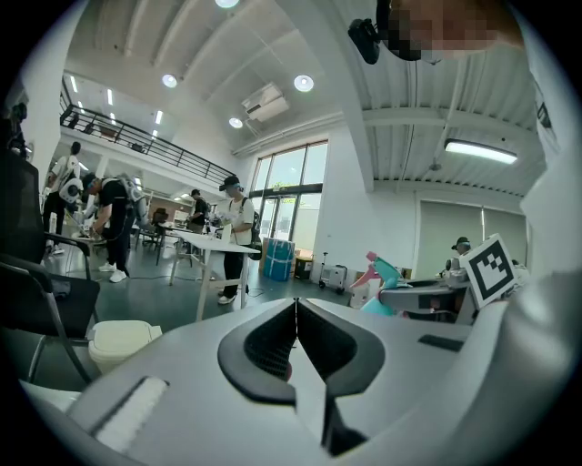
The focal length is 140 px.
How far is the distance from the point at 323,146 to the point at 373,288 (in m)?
4.32

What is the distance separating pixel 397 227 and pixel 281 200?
3512 mm

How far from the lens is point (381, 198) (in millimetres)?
2735

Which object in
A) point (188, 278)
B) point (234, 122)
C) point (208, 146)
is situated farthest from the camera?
point (208, 146)

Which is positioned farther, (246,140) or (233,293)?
(246,140)

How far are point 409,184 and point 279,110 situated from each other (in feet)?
14.29

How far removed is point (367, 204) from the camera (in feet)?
9.46

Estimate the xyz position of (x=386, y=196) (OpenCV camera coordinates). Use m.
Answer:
(2.110, -0.788, 2.675)

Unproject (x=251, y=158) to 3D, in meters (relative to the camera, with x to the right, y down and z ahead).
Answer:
(-1.804, -3.185, 5.490)

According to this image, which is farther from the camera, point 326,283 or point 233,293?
point 326,283

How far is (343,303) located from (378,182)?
2693 mm

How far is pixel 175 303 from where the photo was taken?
1.08 meters

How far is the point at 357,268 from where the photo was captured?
9.247ft

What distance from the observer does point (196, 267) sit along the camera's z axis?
2440 millimetres

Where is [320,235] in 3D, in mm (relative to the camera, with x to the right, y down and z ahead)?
(702, 100, 3399)

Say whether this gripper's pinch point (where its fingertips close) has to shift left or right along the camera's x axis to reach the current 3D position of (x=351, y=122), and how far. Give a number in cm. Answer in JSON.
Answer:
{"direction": "right", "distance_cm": 66.7}

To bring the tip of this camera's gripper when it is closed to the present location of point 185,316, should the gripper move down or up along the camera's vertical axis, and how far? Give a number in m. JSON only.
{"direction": "down", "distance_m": 0.739}

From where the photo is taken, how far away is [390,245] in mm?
2531

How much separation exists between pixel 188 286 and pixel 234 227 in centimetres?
108.7

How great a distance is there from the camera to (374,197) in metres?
2.83

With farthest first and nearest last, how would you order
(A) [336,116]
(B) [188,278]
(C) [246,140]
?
1. (C) [246,140]
2. (A) [336,116]
3. (B) [188,278]

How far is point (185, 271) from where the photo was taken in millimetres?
1998

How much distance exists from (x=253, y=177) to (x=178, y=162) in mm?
3014

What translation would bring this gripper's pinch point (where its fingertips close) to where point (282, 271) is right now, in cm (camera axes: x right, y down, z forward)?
(-22.7, 81.4, 276.0)

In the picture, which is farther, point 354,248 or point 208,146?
point 208,146

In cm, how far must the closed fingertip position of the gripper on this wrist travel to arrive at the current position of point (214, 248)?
97.2

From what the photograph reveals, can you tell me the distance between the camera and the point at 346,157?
3.29 metres
